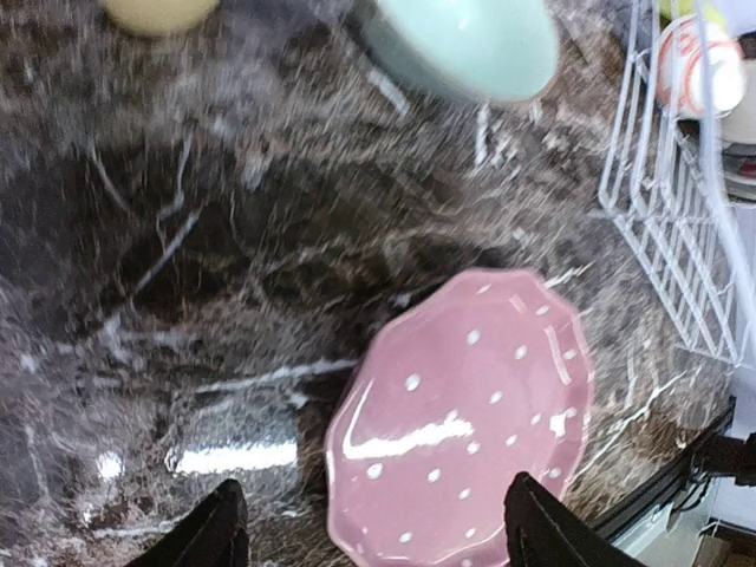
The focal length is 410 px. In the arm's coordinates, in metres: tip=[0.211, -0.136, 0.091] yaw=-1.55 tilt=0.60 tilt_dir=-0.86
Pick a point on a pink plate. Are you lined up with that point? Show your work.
Pink plate: pixel (460, 414)
Going straight down, the gripper lands at: (279, 398)
Offset right in the picture ≈ 0.095 m
Offset up in the picture ≈ -0.022 m
Picture right, in the arm's axes = (cos(yaw), sin(yaw)) = (cos(-1.55), sin(-1.55)) = (0.021, -1.000)
Picture up, in the arm's axes = (-sin(yaw), cos(yaw)) = (1.000, 0.021)
Move = offset right · picture right + offset up · picture up = 0.095 · (0.021, -1.000) + (-0.022) · (1.000, 0.021) = (-0.020, -0.095) m
Goal = tip + move = (0.211, -0.136) + (-0.020, -0.095) = (0.191, -0.231) m
Length of the move = √((-0.020)² + (-0.095)²) = 0.097 m
Lined up (within 0.02 m)? 0.097 ≥ 0.02, so no
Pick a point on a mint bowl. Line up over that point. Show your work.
Mint bowl: pixel (467, 47)
Going straight down, the gripper lands at: (279, 398)
Offset right in the picture ≈ 0.096 m
Offset up in the picture ≈ 0.175 m
Picture right, in the arm's axes = (cos(yaw), sin(yaw)) = (cos(-1.55), sin(-1.55)) = (0.021, -1.000)
Picture up, in the arm's axes = (-sin(yaw), cos(yaw)) = (1.000, 0.021)
Move = offset right · picture right + offset up · picture up = 0.096 · (0.021, -1.000) + 0.175 · (1.000, 0.021) = (0.177, -0.092) m
Goal = tip + move = (0.211, -0.136) + (0.177, -0.092) = (0.388, -0.228) m
Length of the move = √(0.177² + (-0.092)²) = 0.199 m
Lined up to begin with (within 0.02 m)? 0.199 ≥ 0.02, so no
